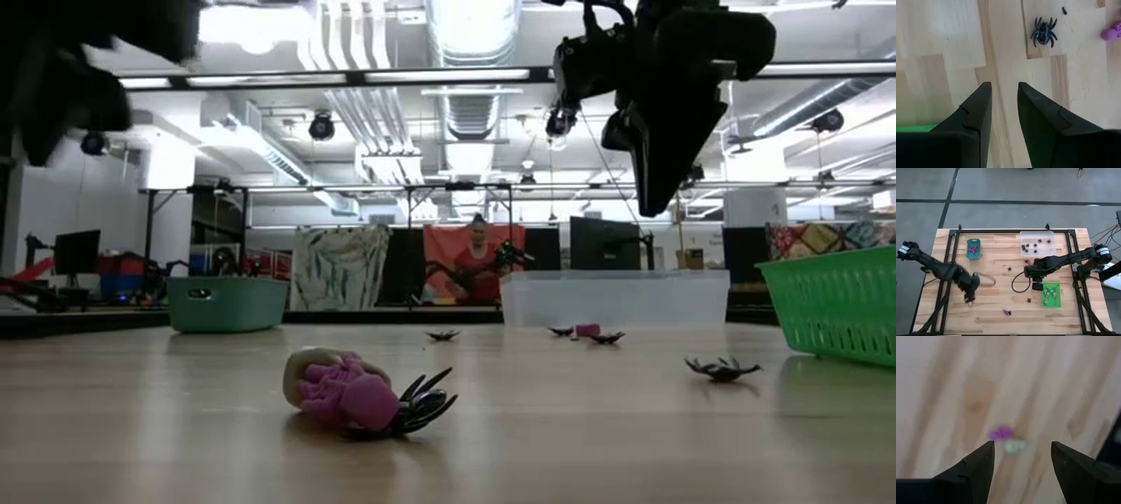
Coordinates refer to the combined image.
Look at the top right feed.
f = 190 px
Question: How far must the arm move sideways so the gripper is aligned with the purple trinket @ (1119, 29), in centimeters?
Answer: right: 12.1 centimeters

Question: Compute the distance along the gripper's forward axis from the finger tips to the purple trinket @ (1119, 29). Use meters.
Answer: 0.095 meters

